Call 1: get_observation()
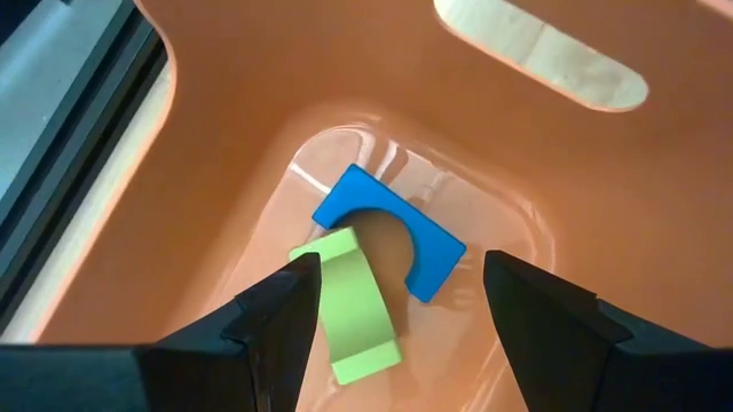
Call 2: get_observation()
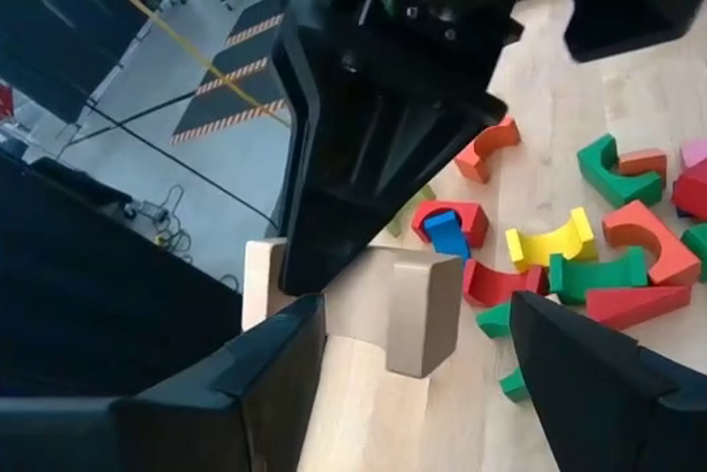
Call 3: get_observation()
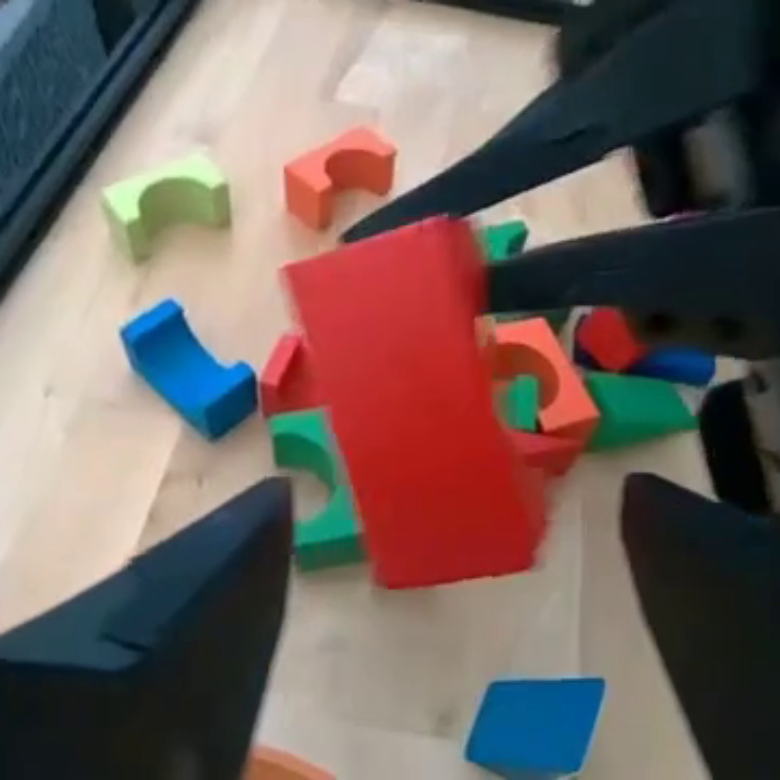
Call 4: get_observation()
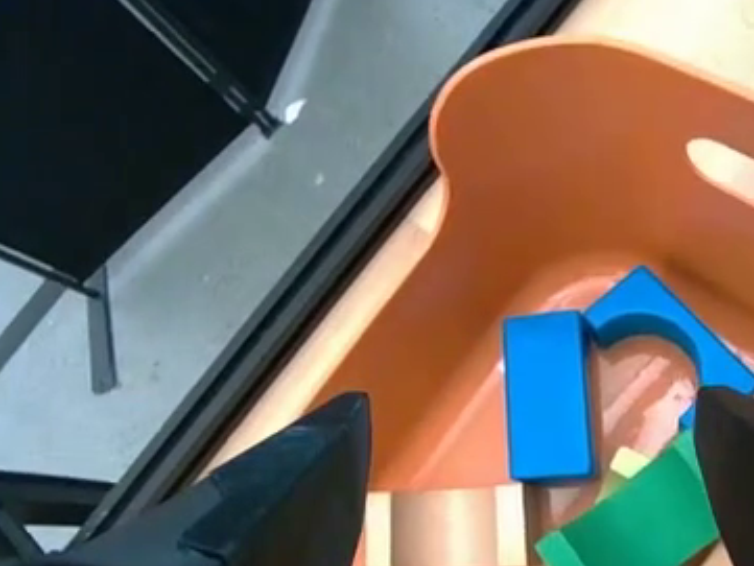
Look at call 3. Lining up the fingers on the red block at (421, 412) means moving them 0.2in left and 0.5in up.
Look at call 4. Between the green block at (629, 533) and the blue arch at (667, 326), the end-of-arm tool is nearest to the green block.
